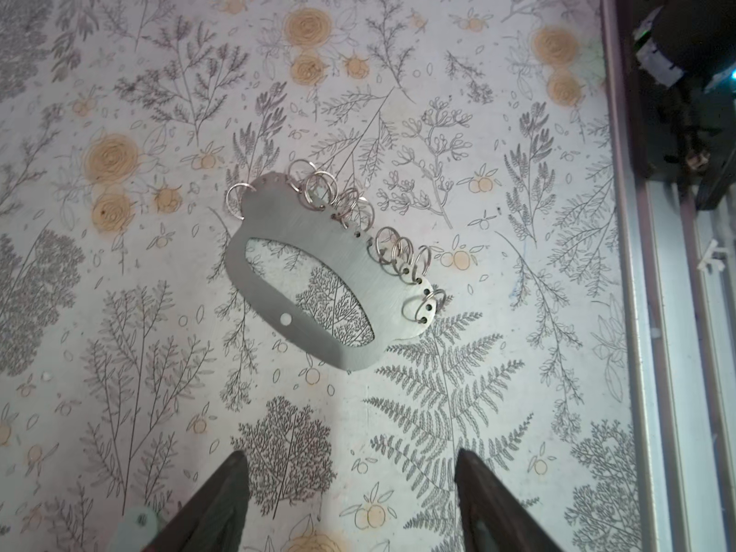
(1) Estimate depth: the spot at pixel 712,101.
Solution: About 239 mm
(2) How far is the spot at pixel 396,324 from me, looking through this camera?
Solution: About 200 mm
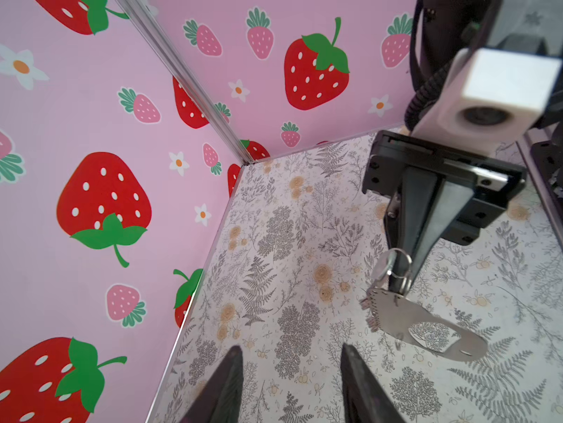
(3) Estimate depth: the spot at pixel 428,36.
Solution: About 177 mm
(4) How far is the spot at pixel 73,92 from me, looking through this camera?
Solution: About 488 mm
